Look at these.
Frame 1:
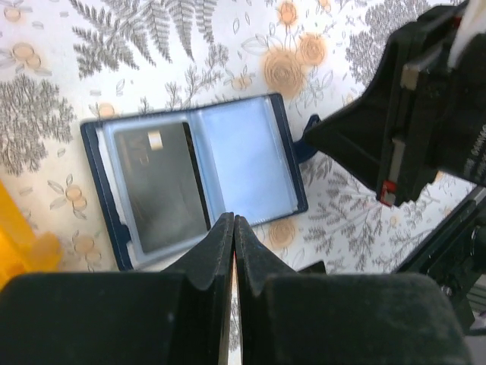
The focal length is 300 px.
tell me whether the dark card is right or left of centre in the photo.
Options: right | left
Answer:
left
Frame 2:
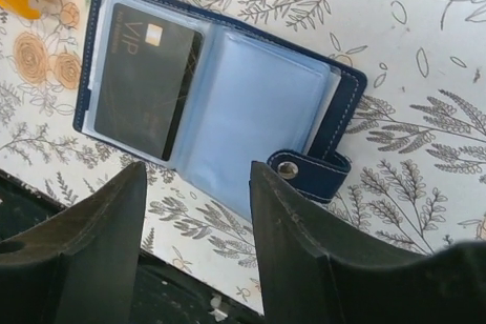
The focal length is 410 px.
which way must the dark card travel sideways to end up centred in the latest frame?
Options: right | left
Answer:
right
